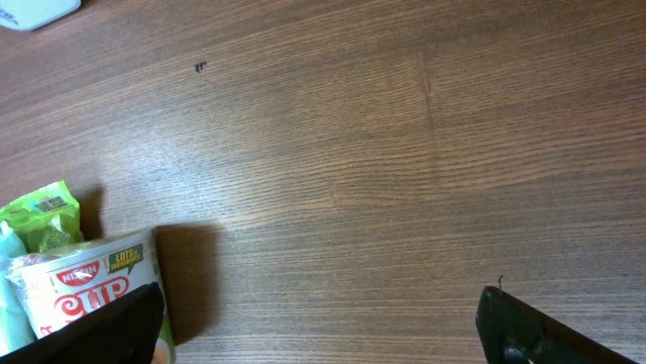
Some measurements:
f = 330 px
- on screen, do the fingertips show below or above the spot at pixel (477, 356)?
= above
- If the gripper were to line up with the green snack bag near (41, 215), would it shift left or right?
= left
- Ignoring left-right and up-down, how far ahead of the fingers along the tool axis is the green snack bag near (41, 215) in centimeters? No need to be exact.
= 17
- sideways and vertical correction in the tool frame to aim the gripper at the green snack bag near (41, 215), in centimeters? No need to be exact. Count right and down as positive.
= (-25, 7)
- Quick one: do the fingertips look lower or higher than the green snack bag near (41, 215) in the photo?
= lower
